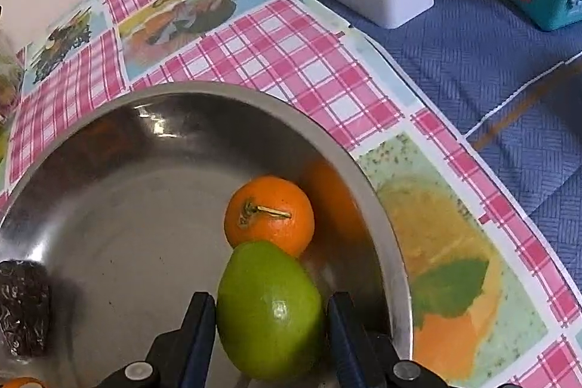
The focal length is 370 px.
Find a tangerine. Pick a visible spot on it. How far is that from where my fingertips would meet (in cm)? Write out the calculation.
Where the fingertips would meet: pixel (270, 309), depth ≈ 12.9 cm
Tangerine: pixel (270, 209), depth ≈ 13.1 cm
Ahead = object depth − fingertip depth = 13.1 − 12.9 = 0.2 cm
Right of the fingertips ≈ 0.0 cm
Down from the fingertips ≈ -3.6 cm
Distance = √(ahead² + right² + down²) = √(0.2² + 0.0² + (-3.6)²) = 3.6 cm
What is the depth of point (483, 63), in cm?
15.9
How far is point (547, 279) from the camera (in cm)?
11.6
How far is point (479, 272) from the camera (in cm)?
12.8
